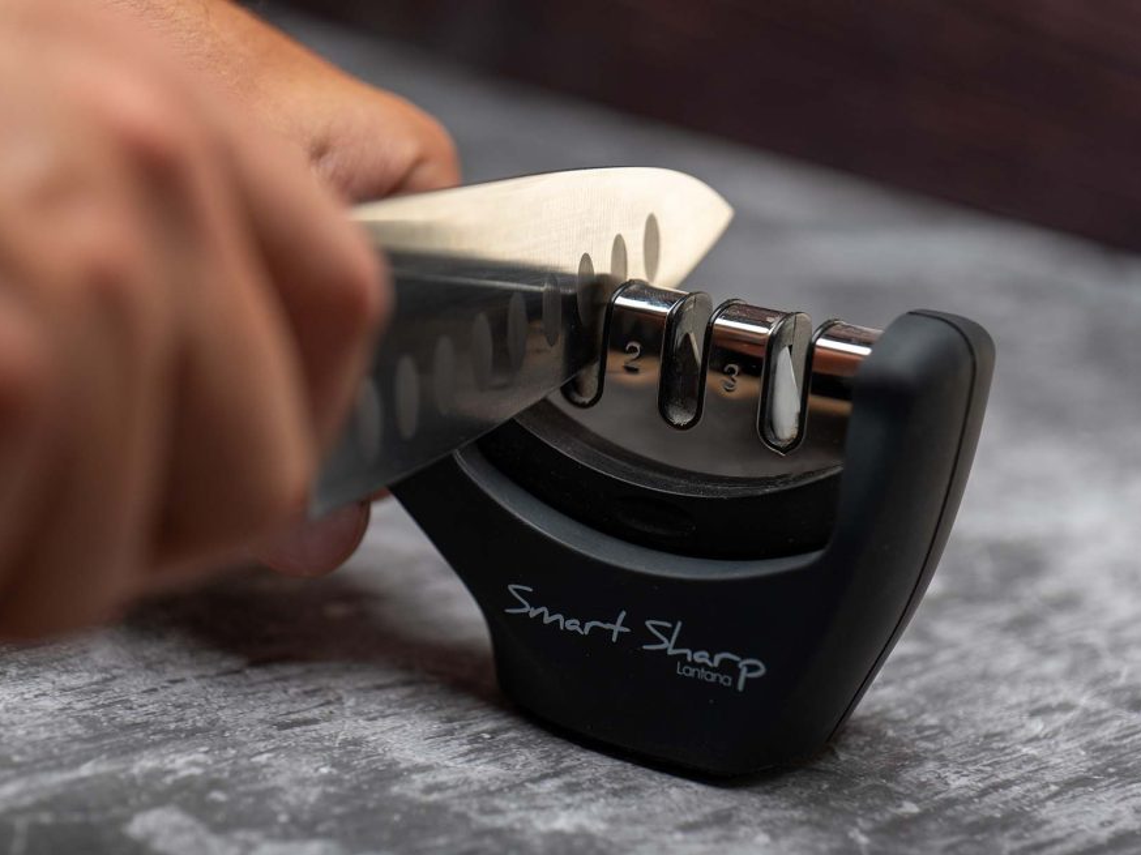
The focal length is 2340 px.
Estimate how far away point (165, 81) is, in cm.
40.0
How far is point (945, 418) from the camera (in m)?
0.491
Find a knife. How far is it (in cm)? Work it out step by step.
Pixel: (503, 303)
Edges: (311, 508), (675, 171)
Size in the image = √((675 − 311)² + (508 − 171)²) = 496 px
Actual size ≈ 10.6 cm
Distance from the camera = focal length × actual size / size in the image = 2340 × 10.6 / 496 = 50.0 cm
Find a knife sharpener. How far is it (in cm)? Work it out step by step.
Pixel: (714, 521)
Edges: (494, 646), (991, 370)
Size in the image = √((991 − 494)² + (646 − 370)²) = 568 px
Actual size ≈ 12.9 cm
Distance from the camera = focal length × actual size / size in the image = 2340 × 12.9 / 568 = 53.1 cm
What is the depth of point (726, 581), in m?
0.521
